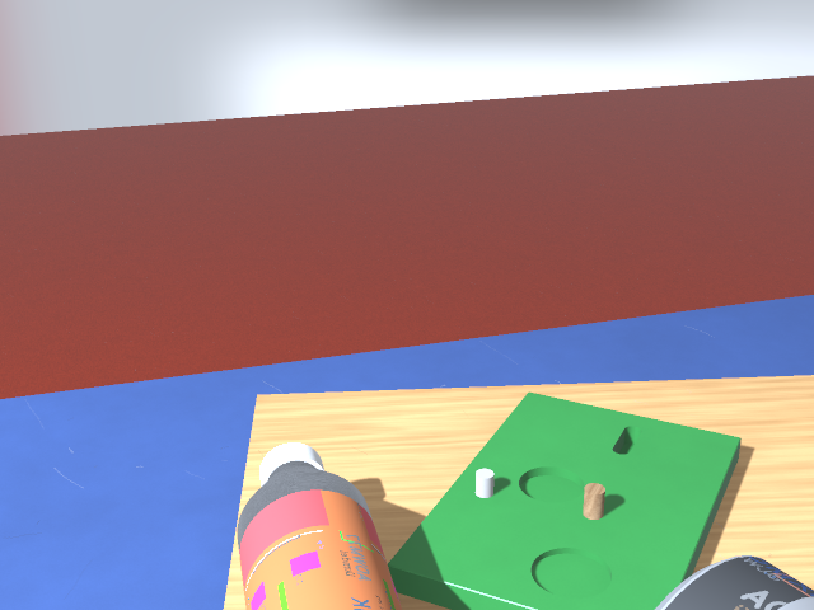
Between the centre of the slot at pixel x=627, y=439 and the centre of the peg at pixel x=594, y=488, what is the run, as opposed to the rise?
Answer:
3 inches
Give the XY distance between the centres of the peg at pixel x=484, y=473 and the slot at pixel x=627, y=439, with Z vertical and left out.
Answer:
4 inches
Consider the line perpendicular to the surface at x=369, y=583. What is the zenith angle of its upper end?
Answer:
32°
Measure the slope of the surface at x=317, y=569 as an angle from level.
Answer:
6°
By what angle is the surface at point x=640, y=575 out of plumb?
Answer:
90°
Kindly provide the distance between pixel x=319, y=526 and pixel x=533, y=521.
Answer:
5 inches
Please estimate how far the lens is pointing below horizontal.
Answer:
24°
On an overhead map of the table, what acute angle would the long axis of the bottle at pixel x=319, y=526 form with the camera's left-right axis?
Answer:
77°
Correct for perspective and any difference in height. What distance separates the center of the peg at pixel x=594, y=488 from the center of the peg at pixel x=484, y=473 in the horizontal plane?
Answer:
2 inches
